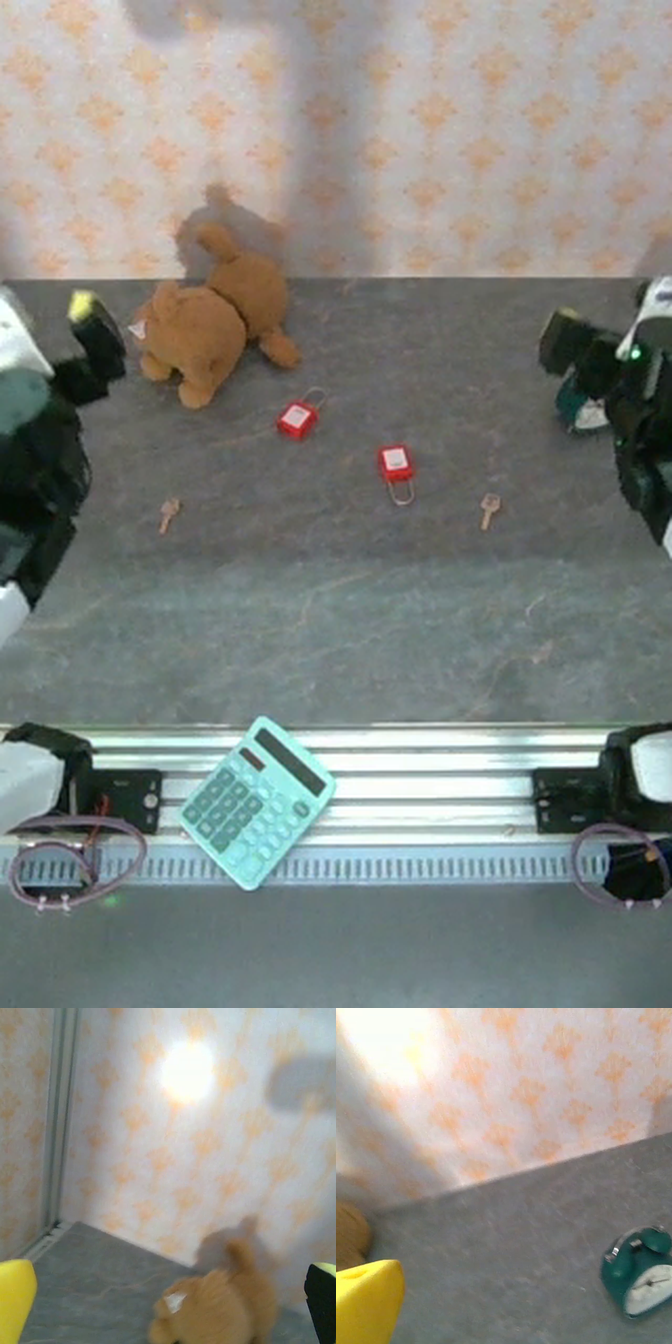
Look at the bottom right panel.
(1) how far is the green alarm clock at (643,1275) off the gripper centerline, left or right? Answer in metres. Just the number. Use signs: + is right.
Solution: 0.099
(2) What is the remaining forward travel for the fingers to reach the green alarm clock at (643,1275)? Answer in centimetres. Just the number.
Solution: 14.7
